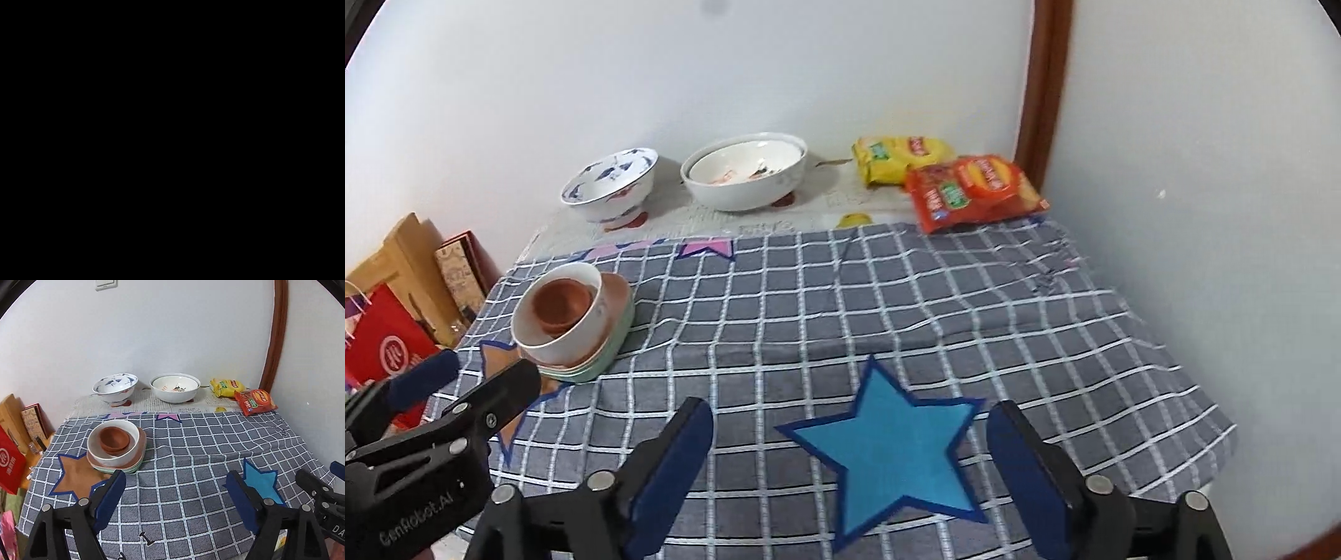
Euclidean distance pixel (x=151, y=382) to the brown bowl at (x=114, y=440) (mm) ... 309
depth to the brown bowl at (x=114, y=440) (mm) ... 331
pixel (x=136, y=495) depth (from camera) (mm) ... 262
